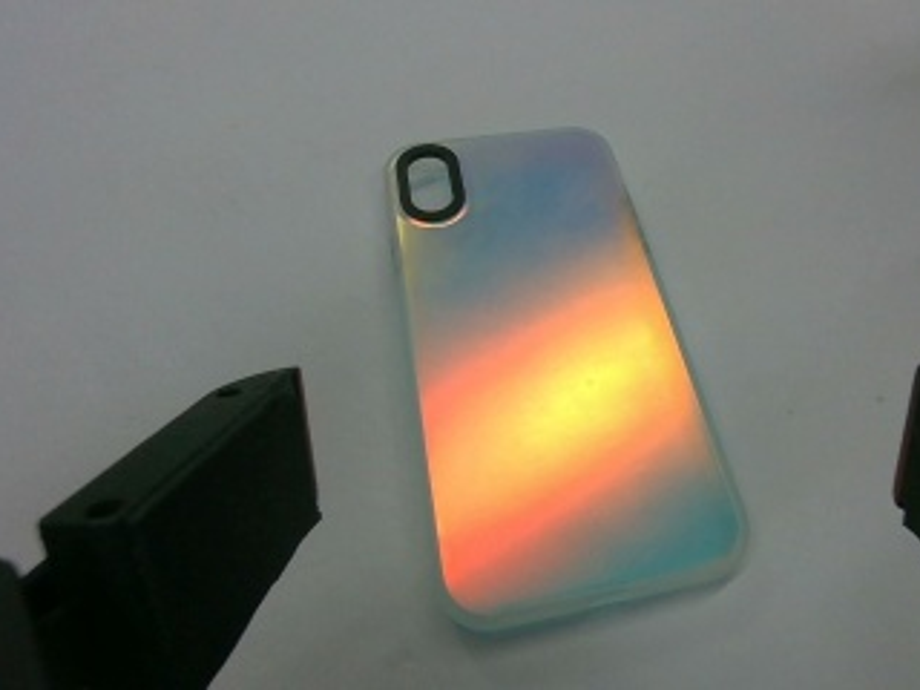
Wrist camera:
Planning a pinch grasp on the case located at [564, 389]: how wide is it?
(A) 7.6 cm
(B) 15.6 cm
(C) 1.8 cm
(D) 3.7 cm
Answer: A
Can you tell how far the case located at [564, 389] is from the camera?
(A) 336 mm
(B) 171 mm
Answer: B
